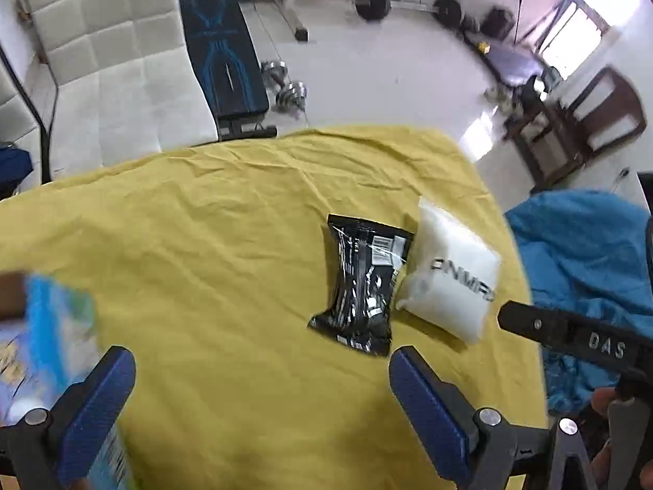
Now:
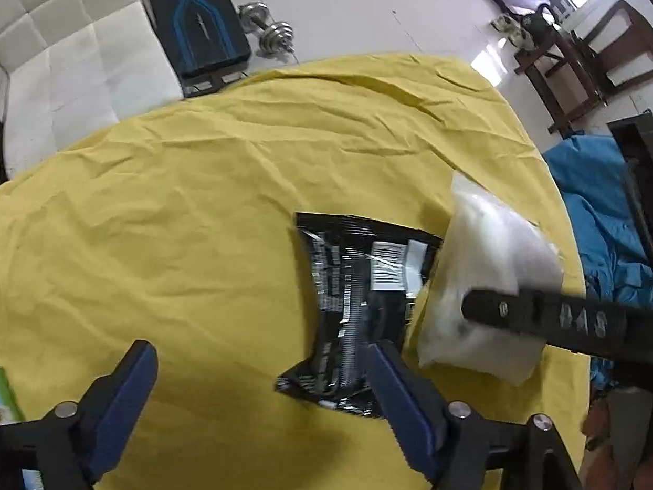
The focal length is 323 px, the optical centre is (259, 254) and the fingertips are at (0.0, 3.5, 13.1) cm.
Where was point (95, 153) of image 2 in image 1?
[195, 161]
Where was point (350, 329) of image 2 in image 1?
[358, 285]
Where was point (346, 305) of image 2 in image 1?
[356, 271]
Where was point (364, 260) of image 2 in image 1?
[367, 247]
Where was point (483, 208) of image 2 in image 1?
[439, 219]
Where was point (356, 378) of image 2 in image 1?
[361, 316]
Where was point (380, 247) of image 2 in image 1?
[377, 240]
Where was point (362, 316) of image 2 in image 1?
[366, 279]
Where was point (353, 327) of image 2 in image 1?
[359, 284]
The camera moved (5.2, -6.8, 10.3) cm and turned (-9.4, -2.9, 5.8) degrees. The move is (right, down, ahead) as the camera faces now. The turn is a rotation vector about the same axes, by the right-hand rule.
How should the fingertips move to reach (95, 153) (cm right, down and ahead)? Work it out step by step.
In image 1: (195, 161)
Lens distortion: too large to triangulate
Depth by eye: about 19.5 cm
Right of the camera: about -11.4 cm
Down from the camera: about -7.0 cm
Offset = (right, down, depth) - fingertips = (-11.4, -7.0, 19.5) - (0.0, 3.5, 13.1) = (-11.4, -10.5, 6.4) cm
Between the fingers? no
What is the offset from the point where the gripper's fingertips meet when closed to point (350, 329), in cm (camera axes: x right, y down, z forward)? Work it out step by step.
In image 1: (358, 285)
Lens distortion: small
Without the rotation = (358, 285) rotated by (9.4, 2.9, -5.8) degrees = (376, 221)
Disparity in y = 221 - 329 = -108 px
Pixels from centre = 221 - 254 = -33 px
Depth = (focal length * move down - pixels from centre * move ahead) / disparity = (323 * (-6.8) - (-33) * 10.3) / (-108) = (-2196.4 - (-339.9)) / (-108) = -1856.5 / (-108) = 17.2 cm
Right of the camera: about 5.1 cm
Down from the camera: about 4.2 cm
Offset = (right, down, depth) - fingertips = (5.1, 4.2, 17.2) - (0.0, 3.5, 13.1) = (5.1, 0.7, 4.1) cm
Between the fingers? no
